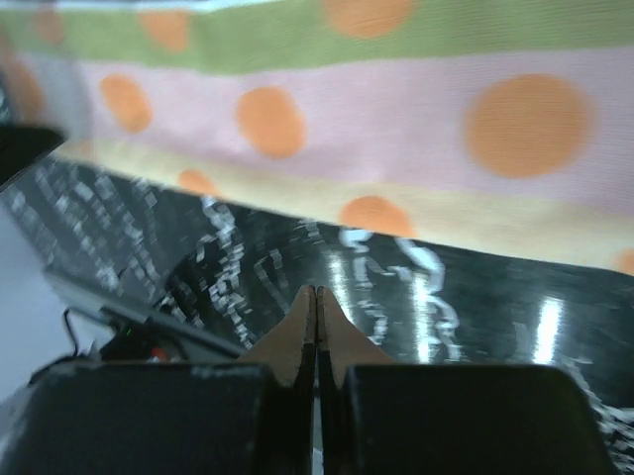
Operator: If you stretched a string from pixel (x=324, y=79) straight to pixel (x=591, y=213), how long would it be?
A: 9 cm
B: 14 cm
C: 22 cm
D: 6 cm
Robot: B
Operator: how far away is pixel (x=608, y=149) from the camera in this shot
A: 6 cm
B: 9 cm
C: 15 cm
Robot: C
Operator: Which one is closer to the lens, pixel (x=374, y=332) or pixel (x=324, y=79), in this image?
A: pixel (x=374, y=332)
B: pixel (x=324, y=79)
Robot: B
